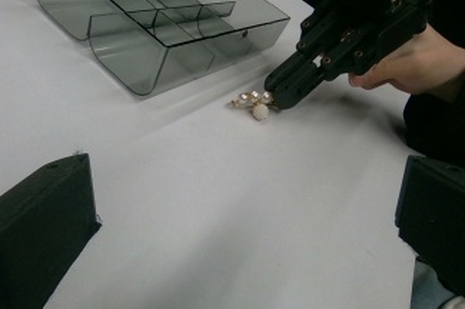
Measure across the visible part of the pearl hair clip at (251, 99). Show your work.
Real size ~ 2.4 cm
Opposite edges: (240, 93), (268, 109)
Apparent size = sqrt((268 - 240)**2 + (109 - 93)**2) = 32 px
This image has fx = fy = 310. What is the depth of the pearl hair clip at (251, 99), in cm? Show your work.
Distance = focal length * real size / apparent size = 310 * 2.4 / 32 = 23.2 cm
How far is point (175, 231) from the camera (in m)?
0.151
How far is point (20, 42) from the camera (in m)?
0.191
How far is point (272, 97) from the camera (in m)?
0.251
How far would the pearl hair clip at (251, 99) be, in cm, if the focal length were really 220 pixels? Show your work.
Distance = focal length * real size / apparent size = 220 * 2.4 / 32 = 16.5 cm
